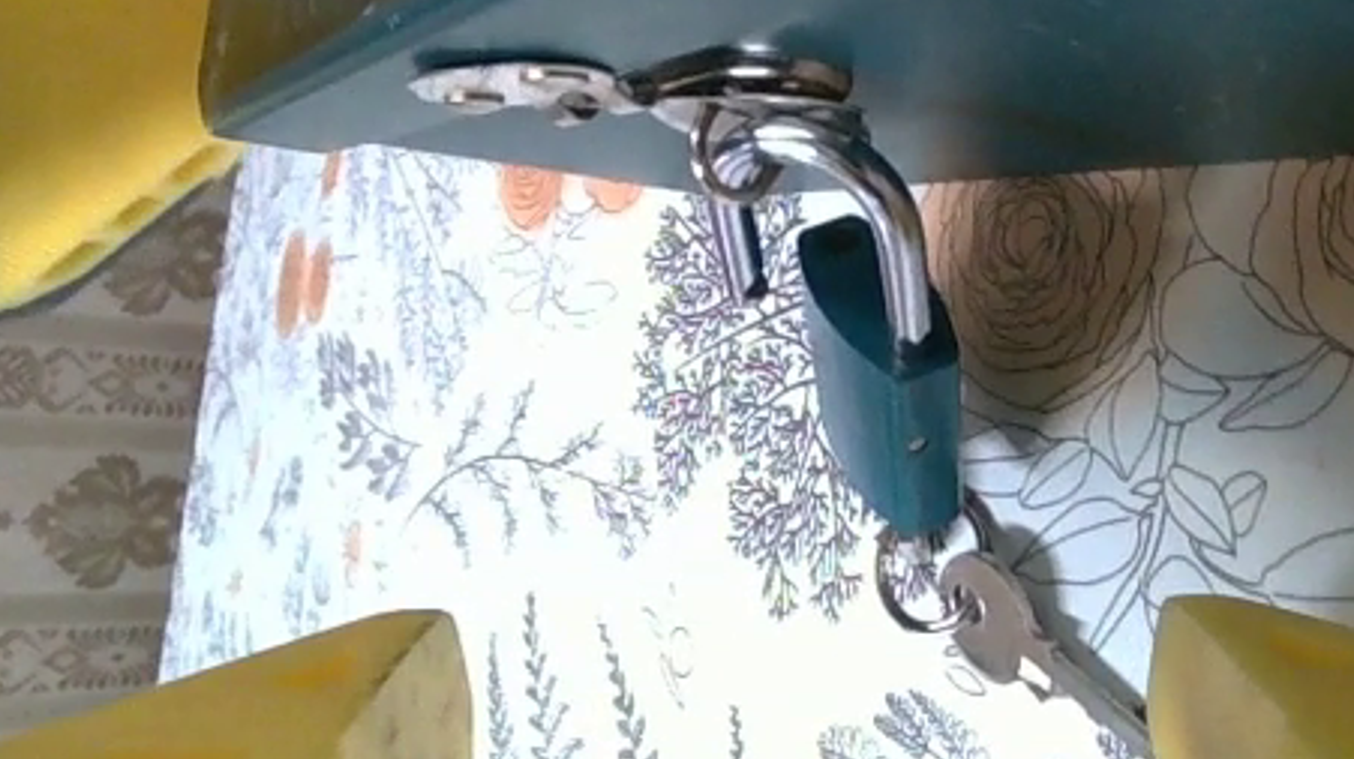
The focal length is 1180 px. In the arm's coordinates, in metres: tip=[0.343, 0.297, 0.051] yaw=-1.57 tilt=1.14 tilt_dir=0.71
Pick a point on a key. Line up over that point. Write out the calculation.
Key: at (1001, 640)
Going straight down, the gripper lands at: (1119, 643)
Offset right in the picture ≈ -0.014 m
Offset up in the picture ≈ 0.000 m
Picture right, in the arm's axes = (cos(yaw), sin(yaw)) = (cos(-1.57), sin(-1.57)) = (0.001, -1.000)
Picture up, in the arm's axes = (-sin(yaw), cos(yaw)) = (1.000, 0.001)
Move = offset right × picture right + offset up × picture up = -0.014 × (0.001, -1.000) + 0.000 × (1.000, 0.001) = (0.000, 0.014) m
Goal = tip + move = (0.343, 0.297) + (0.000, 0.014) = (0.343, 0.311) m
Distance to move = √(0.000² + 0.014²) = 0.014 m
Lined up before moving (within 0.02 m)? 0.014 < 0.02, so yes
